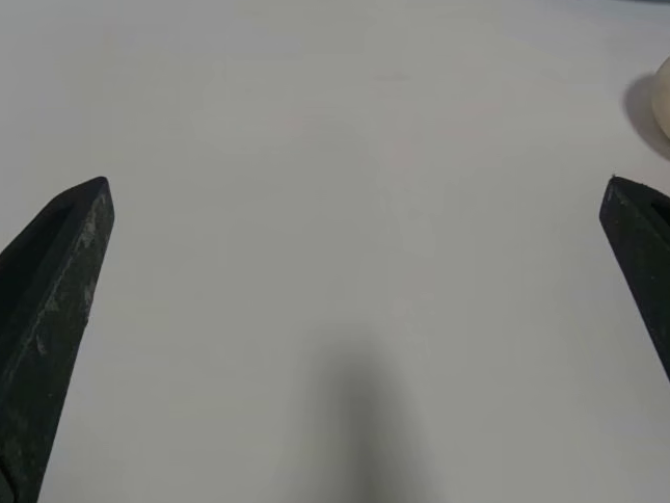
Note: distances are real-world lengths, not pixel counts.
Straight-line distance, the point at (25, 315) to the point at (341, 372)? No need to be exact.
Answer:
They're about 5 inches apart.
How far away does the point at (103, 125) sit from the point where this was shot? No need to be exact.
Answer:
Maybe 11 inches.
What distance is the point at (347, 321) from the camera at? No need to be exact.
Answer:
9 inches from the camera.
Out of the point at (567, 273) and the point at (488, 455), which is closer in?
Answer:
The point at (488, 455) is the nearer one.
How far from the point at (347, 321) is the point at (488, 455)? No need to be exact.
Answer:
Close to 2 inches.
Which sits in front relative to the camera, the point at (215, 248) or the point at (25, 315)?
Answer:
The point at (25, 315), by the look of it.
Can you measure the point at (567, 273) to the point at (215, 248)? No need to be exact.
Answer:
approx 5 inches
Under 10 inches from the camera, the point at (341, 372)?
Answer:
Yes.
